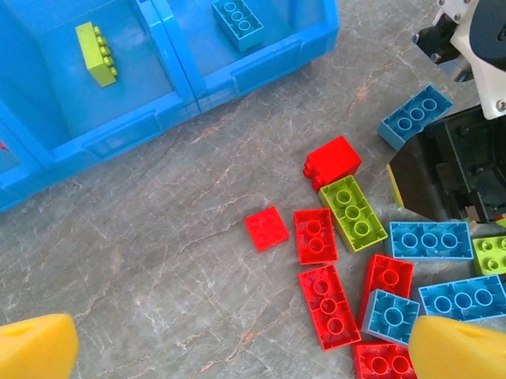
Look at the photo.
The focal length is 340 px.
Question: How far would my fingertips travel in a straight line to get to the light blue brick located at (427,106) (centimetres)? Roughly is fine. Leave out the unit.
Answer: 32

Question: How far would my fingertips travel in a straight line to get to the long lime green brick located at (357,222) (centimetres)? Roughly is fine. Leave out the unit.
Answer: 23

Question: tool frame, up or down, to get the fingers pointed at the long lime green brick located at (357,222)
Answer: down

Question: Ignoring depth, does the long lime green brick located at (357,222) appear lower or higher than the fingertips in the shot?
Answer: higher

